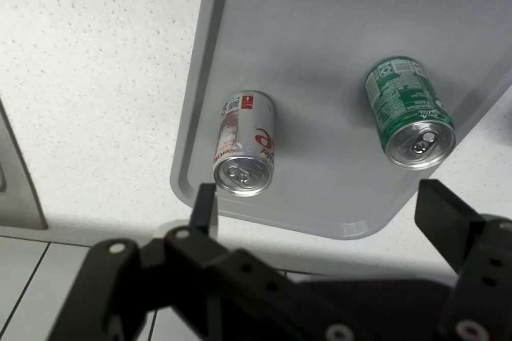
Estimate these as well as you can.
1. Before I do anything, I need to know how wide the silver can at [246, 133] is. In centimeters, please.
5.2
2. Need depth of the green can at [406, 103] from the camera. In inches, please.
12.0
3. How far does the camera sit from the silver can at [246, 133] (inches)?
13.3
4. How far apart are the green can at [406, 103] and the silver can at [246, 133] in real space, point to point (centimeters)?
13.7
